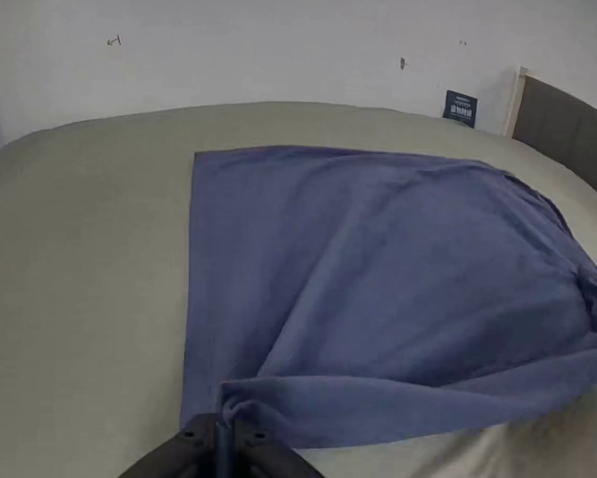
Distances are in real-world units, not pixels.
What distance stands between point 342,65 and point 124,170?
33.43 inches

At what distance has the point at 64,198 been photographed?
360 millimetres

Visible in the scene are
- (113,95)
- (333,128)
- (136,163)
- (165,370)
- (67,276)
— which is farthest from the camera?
(113,95)

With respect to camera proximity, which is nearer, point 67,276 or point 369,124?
point 67,276

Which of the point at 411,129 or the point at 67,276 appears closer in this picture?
the point at 67,276

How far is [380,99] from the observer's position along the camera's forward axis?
1.060 meters

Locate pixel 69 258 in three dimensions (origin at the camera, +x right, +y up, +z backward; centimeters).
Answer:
(-23.8, -1.2, -25.4)

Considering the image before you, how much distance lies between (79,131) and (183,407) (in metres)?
0.908

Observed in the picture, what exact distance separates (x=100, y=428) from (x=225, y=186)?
294 millimetres

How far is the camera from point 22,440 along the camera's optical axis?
107mm

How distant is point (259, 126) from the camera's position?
0.665 meters

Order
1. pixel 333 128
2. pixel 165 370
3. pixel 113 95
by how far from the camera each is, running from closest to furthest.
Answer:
pixel 165 370, pixel 333 128, pixel 113 95

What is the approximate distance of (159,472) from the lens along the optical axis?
56 mm

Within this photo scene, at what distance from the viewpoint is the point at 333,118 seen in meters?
0.786

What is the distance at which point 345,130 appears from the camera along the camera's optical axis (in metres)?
0.682

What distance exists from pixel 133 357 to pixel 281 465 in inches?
6.38

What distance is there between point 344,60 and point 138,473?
1155 mm

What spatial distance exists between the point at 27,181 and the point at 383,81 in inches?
44.47

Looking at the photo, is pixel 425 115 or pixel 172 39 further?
pixel 425 115

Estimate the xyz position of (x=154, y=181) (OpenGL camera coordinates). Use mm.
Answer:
(-203, 90, -399)

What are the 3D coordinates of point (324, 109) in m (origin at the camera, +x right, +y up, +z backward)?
(0.094, 0.396, -0.887)

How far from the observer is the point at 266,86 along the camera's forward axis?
0.957m

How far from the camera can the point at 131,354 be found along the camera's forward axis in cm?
18.1
